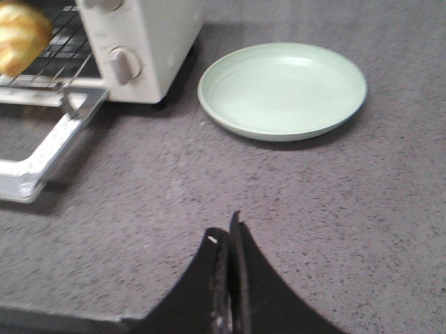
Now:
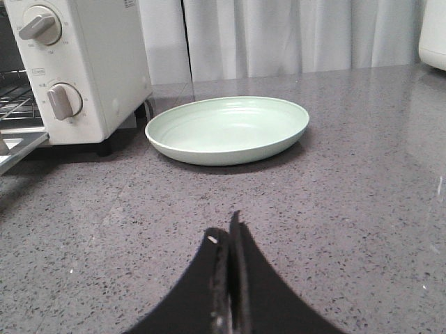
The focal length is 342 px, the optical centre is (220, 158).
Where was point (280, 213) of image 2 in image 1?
[323, 207]
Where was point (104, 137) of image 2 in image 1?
[160, 98]
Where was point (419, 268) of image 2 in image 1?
[438, 283]
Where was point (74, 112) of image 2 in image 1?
[133, 75]
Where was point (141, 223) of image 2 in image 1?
[199, 202]
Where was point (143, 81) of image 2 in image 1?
[194, 20]
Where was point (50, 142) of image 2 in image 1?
[111, 98]
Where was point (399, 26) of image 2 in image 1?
out of view
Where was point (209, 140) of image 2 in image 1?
[258, 102]
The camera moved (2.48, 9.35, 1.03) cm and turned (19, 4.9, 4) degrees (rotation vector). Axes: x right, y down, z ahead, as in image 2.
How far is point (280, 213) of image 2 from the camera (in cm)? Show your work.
Match in image 1: (323, 207)
Lens distortion: small
Corrected for the turn = (323, 207) rotated by (-19, -4.9, -4) degrees = (308, 323)
Shift in y = 323 − 213 = 110 px
Pixels from centre = 323 − 158 = 165 px
Depth = (focal length × move down − pixels from centre × move ahead) ÷ shift = (342 × 9.35 − 165 × 1.03) ÷ 110 = (3197.7 − 169.95) ÷ 110 = 3027.75 ÷ 110 = 27.5 cm
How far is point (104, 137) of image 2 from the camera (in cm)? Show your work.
Match in image 1: (160, 98)
Lens distortion: small
Corrected for the turn = (160, 98) rotated by (-19, -4.9, -4) degrees = (129, 218)
Shift in y = 218 − 137 = 81 px
Pixels from centre = 218 − 158 = 60 px
Depth = (focal length × move down − pixels from centre × move ahead) ÷ shift = (342 × 9.35 − 60 × 1.03) ÷ 81 = (3197.7 − 61.8) ÷ 81 = 3135.9 ÷ 81 = 38.7 cm
